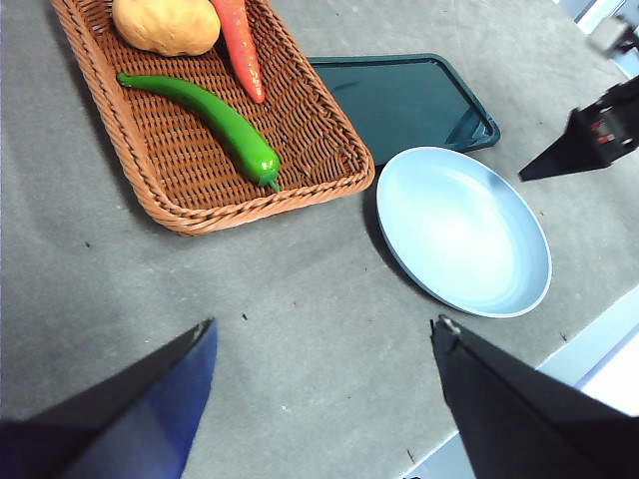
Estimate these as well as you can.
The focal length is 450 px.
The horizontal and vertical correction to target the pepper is 4 inches to the left and 2 inches up.
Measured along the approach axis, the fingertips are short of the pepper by 11 inches.
